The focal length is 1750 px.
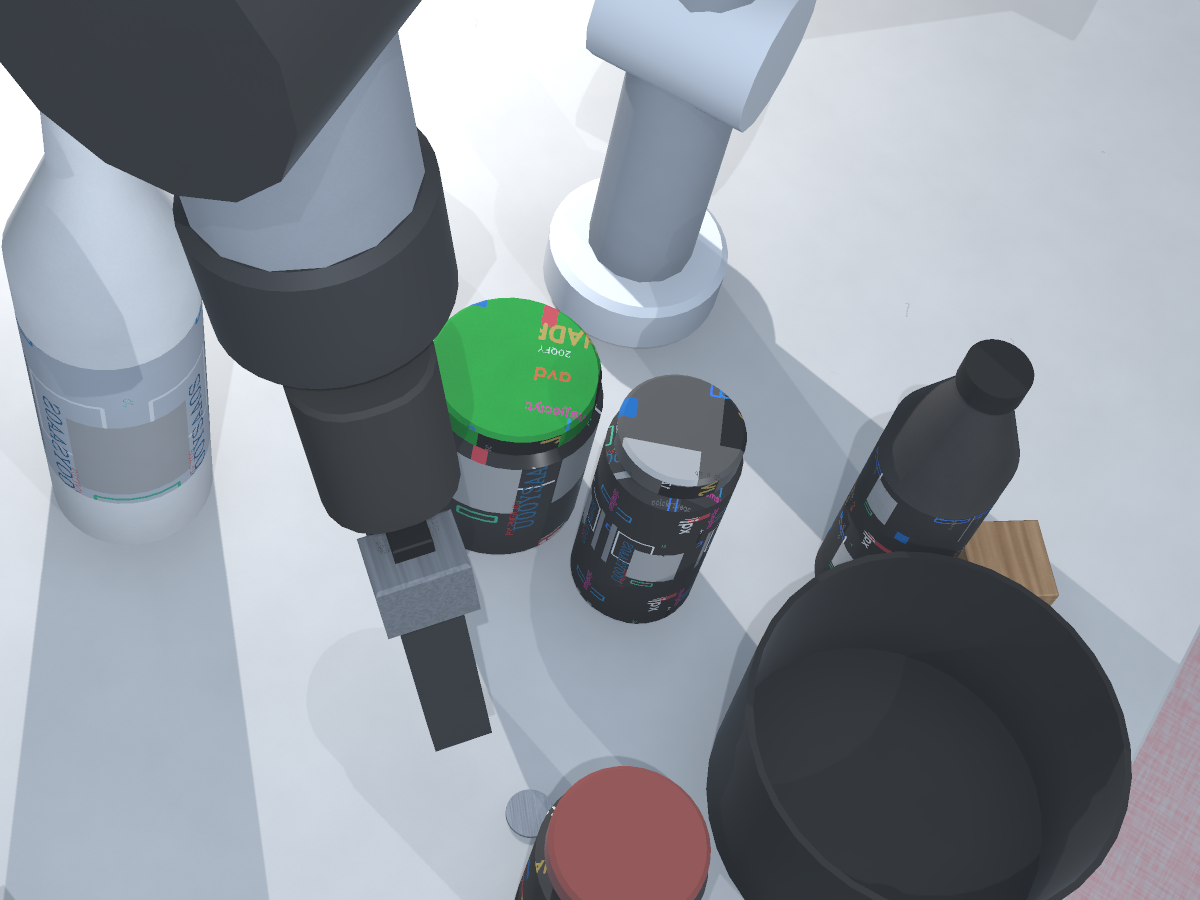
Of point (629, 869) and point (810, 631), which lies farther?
point (810, 631)

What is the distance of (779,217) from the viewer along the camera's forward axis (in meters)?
1.011

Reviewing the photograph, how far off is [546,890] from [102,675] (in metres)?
0.244

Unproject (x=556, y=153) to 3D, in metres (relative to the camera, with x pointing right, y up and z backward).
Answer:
(-0.025, 0.171, -1.010)

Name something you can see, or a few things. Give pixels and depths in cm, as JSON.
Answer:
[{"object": "bottle", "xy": [937, 462], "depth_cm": 76.1}]

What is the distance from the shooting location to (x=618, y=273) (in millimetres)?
925

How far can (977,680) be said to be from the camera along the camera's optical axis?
2.807 feet

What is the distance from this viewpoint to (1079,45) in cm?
112.6

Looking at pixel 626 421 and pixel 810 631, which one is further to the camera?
pixel 810 631

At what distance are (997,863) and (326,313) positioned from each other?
53.9cm

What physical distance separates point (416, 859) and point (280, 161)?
0.510 m

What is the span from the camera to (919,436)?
76.4 centimetres

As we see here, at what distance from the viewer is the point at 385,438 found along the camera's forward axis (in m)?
0.426

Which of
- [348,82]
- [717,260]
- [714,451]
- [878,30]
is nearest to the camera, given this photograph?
[348,82]

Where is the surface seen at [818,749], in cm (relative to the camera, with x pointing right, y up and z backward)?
(10.4, -14.3, -83.5)

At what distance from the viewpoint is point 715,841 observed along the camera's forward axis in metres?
0.806

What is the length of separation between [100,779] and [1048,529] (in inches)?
19.41

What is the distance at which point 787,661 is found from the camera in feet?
2.798
